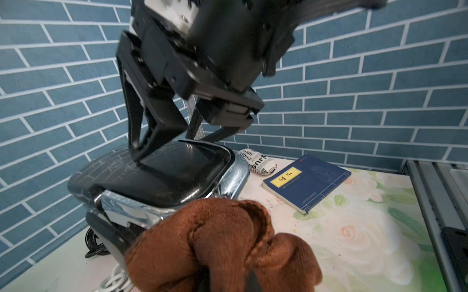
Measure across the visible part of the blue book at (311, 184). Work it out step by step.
Physical size: about 13.2 cm
Endpoints: (292, 162), (324, 198)
Size in pixels = sqrt((324 - 292)^2 + (198 - 162)^2) = 48 px
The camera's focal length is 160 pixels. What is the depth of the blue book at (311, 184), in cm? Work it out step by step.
Depth = focal length * physical size / size in pixels = 160 * 13.2 / 48 = 44.0 cm
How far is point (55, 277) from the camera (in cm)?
34.1
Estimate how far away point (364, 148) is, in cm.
46.4
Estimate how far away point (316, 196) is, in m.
0.373
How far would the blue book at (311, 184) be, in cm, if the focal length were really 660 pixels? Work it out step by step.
Depth = focal length * physical size / size in pixels = 660 * 13.2 / 48 = 181.5 cm
